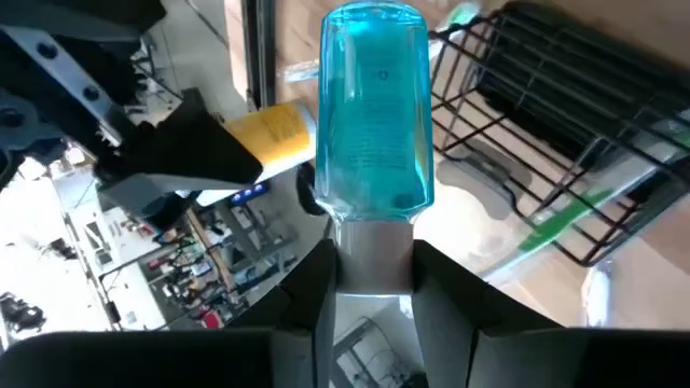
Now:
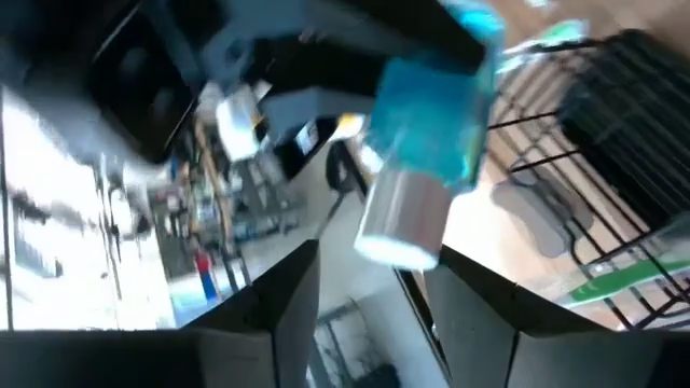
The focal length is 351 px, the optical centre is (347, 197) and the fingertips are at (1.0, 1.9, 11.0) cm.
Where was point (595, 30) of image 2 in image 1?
[485, 8]
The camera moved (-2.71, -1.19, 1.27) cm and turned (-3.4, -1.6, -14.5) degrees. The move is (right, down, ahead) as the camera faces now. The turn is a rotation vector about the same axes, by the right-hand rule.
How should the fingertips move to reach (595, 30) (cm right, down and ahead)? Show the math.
In image 1: (485, 8)
Lens distortion: small
With the camera's turn undone = (485, 8) rotated by (3.4, 1.6, 14.5) degrees = (549, 22)
Disparity in x = 549 − 595 = -46 px
Pixels from centre = 549 − 347 = 202 px
Depth = (focal length × move right − pixels from centre × move ahead) ÷ disparity = (351 × (-2.71) − 202 × 1.27) ÷ (-46) = (-951.21 − 256.54) ÷ (-46) = -1207.75 ÷ (-46) = 26.3 cm
Right of the camera ≈ 18.9 cm
Down from the camera ≈ -12.7 cm
Offset = (right, down, depth) − fingertips = (18.9, -12.7, 26.3) − (1.0, 1.9, 11.0) = (17.9, -14.6, 15.3) cm
Between the fingers? no
